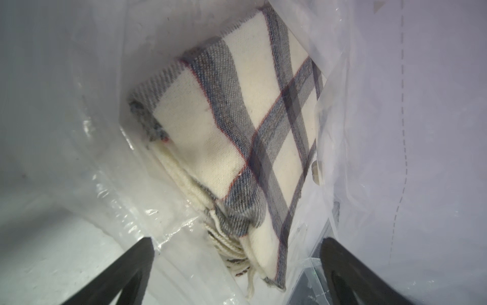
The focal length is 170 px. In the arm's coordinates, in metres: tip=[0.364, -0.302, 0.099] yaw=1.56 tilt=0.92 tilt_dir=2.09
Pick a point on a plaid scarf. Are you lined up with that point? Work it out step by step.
Plaid scarf: pixel (224, 110)
Spot straight below the gripper: (172, 208)
Offset right in the image ≈ 0.022 m
Offset up in the image ≈ 0.076 m
Image right, in the arm's axes = (cos(yaw), sin(yaw)) = (cos(1.56), sin(1.56)) = (0.011, 1.000)
Image up, in the arm's axes = (-sin(yaw), cos(yaw)) = (-1.000, 0.011)
Move = offset right × image right + offset up × image up = 0.022 × (0.011, 1.000) + 0.076 × (-1.000, 0.011) = (-0.076, 0.023) m
Goal = tip + move = (0.364, -0.302) + (-0.076, 0.023) = (0.288, -0.279) m
Length of the move = √((-0.076)² + 0.023²) = 0.079 m
Lined up (within 0.02 m)? 0.079 ≥ 0.02, so no
